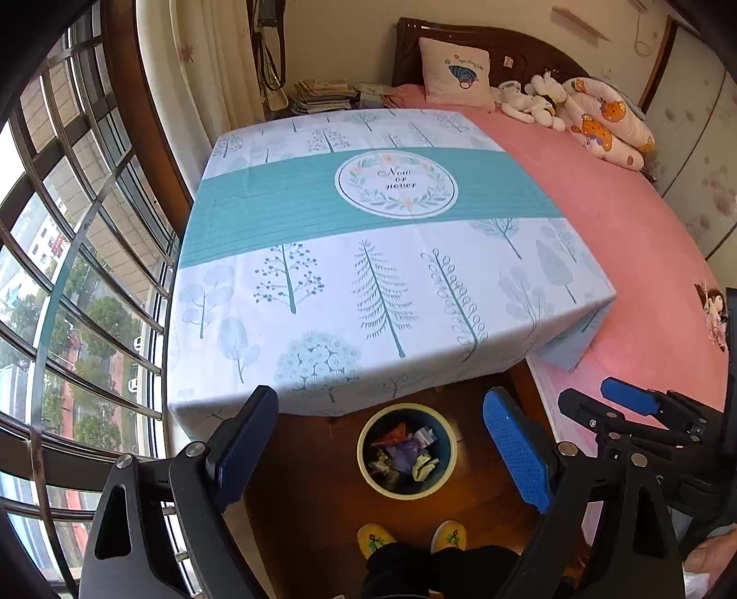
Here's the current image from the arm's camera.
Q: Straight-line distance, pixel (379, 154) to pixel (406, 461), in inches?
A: 30.0 in.
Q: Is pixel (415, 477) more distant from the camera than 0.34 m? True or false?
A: True.
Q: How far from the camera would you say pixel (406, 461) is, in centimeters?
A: 71.2 cm.
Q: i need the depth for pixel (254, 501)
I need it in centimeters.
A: 69.5 cm.
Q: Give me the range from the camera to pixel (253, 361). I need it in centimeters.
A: 28.1 cm.
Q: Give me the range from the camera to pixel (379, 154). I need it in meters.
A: 0.488 m.
